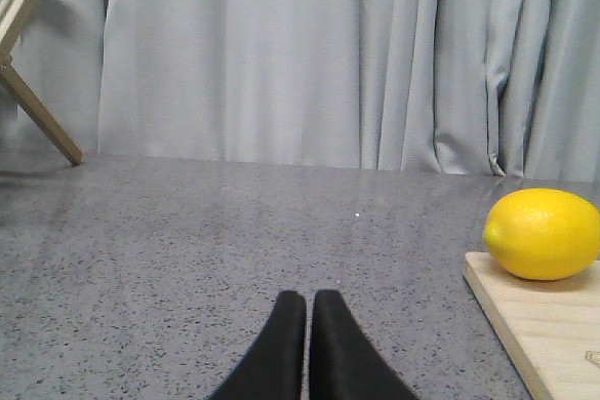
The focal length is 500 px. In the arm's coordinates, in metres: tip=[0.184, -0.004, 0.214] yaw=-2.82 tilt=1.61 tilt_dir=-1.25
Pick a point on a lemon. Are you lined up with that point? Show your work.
Lemon: at (546, 233)
Where the gripper would land if lowered straight down: below the picture
Gap right in the picture ≈ 0.162 m
Gap up in the picture ≈ 0.203 m
Picture right, in the arm's axes = (cos(yaw), sin(yaw)) = (cos(-2.82), sin(-2.82)) = (-0.949, -0.316)
Picture up, in the arm's axes = (-sin(yaw), cos(yaw)) = (0.316, -0.949)
Move = gap right × picture right + gap up × picture up = 0.162 × (-0.949, -0.316) + 0.203 × (0.316, -0.949) = (-0.090, -0.244) m
Target = tip + move = (0.184, -0.004) + (-0.090, -0.244) = (0.094, -0.248) m
Length of the move = √((-0.090)² + (-0.244)²) = 0.260 m
Lined up (within 0.02 m)? 0.260 ≥ 0.02, so no
